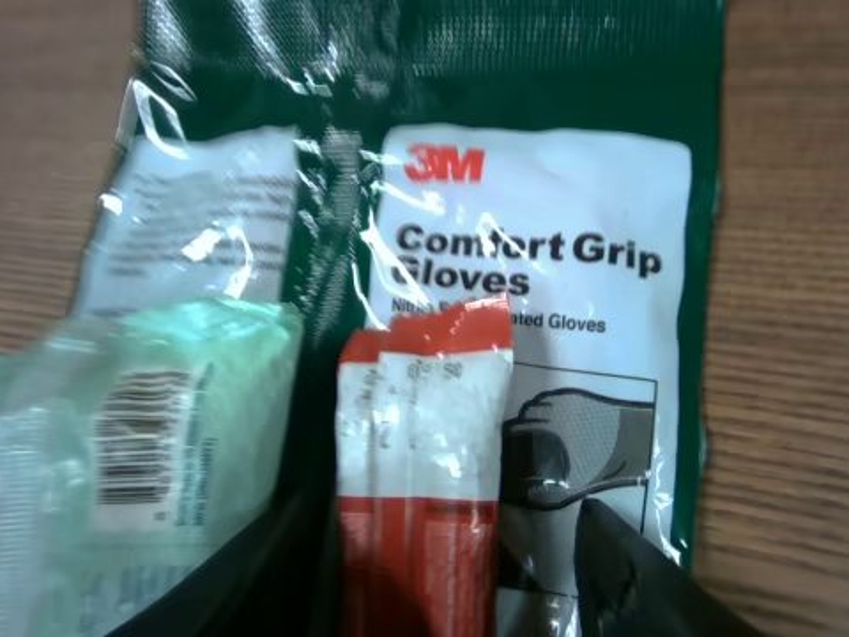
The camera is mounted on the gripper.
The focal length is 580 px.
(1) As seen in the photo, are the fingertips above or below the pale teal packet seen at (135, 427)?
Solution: below
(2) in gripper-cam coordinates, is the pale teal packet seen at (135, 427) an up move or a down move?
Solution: up
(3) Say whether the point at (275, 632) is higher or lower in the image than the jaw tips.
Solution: lower
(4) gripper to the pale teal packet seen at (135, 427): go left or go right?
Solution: left
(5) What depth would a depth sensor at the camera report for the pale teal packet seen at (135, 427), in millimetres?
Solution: 96 mm
